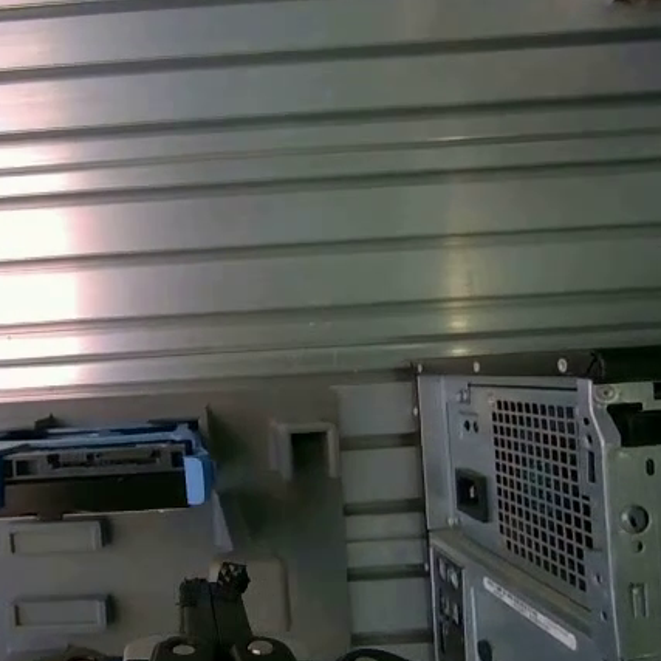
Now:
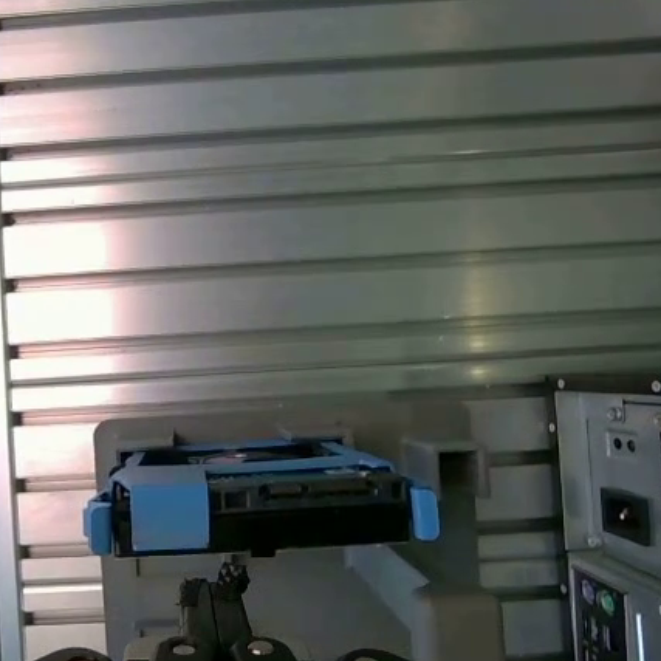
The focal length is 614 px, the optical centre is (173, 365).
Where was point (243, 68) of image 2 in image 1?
[121, 65]
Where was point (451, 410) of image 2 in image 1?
[319, 395]
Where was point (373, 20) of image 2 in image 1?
[246, 18]
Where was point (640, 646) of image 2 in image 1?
[473, 618]
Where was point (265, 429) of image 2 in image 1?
[139, 413]
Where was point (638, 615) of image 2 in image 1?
[472, 588]
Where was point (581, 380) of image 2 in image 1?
[436, 364]
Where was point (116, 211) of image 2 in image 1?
[0, 203]
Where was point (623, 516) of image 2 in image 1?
[472, 494]
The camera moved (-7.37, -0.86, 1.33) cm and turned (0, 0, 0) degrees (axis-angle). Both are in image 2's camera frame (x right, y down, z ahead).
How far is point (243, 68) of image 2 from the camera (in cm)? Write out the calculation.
Same point in image 1: (121, 65)
Lens distortion: small
Corrected for the turn = (121, 65) rotated by (0, 0, 0) degrees = (121, 65)
Disparity in x = 121 − 243 = -122 px
Pixels from centre = 121 − 173 = -52 px
Depth = (focal length × move right − pixels from centre × move ahead) / disparity = (614 × (-7.37) − (-52) × 1.33) / (-122) = (-4525.18 − (-69.16)) / (-122) = -4456.02 / (-122) = 36.5 cm
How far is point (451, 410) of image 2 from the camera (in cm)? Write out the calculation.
Same point in image 1: (319, 395)
Lens distortion: small
Corrected for the turn = (319, 395) rotated by (0, 0, 0) degrees = (319, 395)
Disparity in x = 319 − 451 = -132 px
Pixels from centre = 319 − 173 = 146 px
Depth = (focal length × move right − pixels from centre × move ahead) / disparity = (614 × (-7.37) − 146 × 1.33) / (-132) = (-4525.18 − 194.18) / (-132) = -4719.36 / (-132) = 35.8 cm
